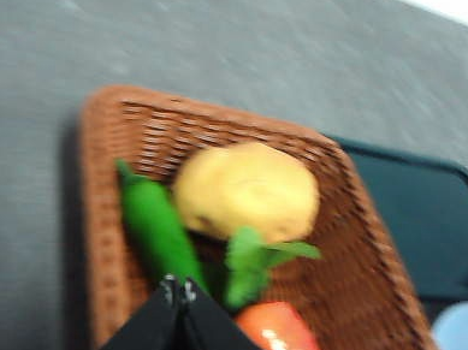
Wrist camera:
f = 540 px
Operator: What distance is the tan potato at pixel (x=247, y=190) from the camera at?
A. 68.7 cm
B. 31.0 cm
C. 102.4 cm
D. 46.1 cm
Robot: B
Operator: Does the tan potato at pixel (x=247, y=190) lie on the left-hand or right-hand side of the gripper?
A. left
B. right
Robot: B
Operator: In the end effector's frame, what is the left/right and up/down move toward the glossy red-orange plastic carrot at pixel (x=291, y=344)?
A. left 5.7 cm; up 10.3 cm
B. left 5.7 cm; down 10.3 cm
C. right 5.7 cm; up 10.3 cm
D. right 5.7 cm; down 10.3 cm
Robot: D
Operator: What's the z-distance of the glossy red-orange plastic carrot at pixel (x=291, y=344) from the camera?
A. 73.5 cm
B. 45.4 cm
C. 28.1 cm
Robot: C
